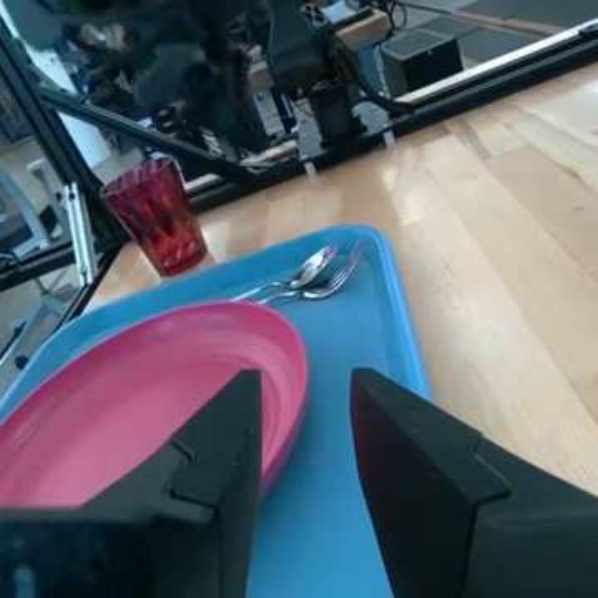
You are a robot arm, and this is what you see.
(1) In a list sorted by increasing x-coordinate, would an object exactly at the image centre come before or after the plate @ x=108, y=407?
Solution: after
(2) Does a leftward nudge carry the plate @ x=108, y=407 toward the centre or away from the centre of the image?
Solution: away from the centre
